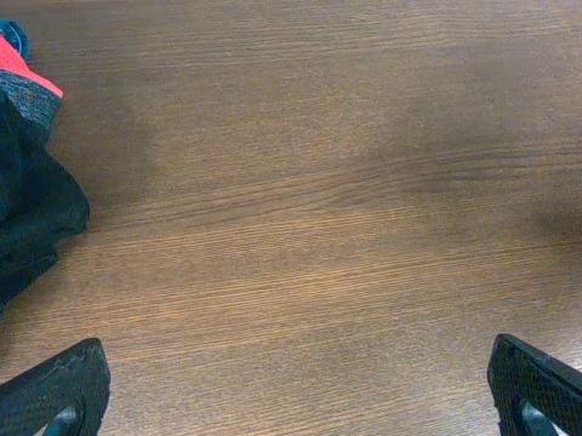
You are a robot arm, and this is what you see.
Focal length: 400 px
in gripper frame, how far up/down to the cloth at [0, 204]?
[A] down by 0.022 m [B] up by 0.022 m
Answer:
[A]
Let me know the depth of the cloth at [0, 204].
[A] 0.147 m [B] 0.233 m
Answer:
[B]
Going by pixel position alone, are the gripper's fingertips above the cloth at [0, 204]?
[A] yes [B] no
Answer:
[B]
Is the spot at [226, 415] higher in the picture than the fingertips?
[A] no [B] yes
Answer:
[A]
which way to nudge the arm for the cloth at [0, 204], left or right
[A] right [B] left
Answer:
[B]
